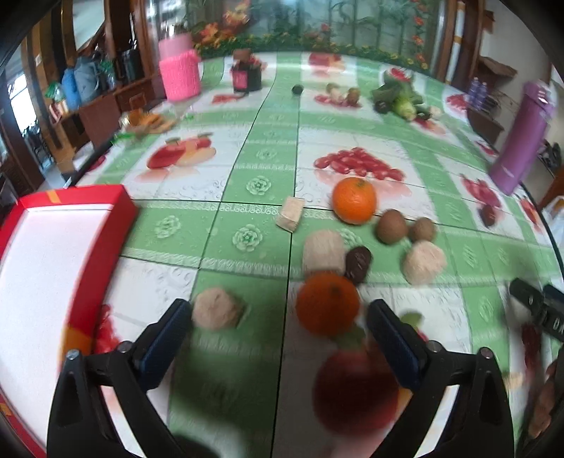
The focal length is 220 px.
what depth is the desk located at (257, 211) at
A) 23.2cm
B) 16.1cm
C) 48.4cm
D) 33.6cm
B
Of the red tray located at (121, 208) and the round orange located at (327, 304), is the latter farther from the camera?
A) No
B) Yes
A
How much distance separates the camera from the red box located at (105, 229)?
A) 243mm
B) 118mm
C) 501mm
B
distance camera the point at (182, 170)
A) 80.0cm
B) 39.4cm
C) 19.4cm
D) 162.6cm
C
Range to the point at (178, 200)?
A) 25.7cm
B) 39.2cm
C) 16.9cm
C
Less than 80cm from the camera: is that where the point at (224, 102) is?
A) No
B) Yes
B
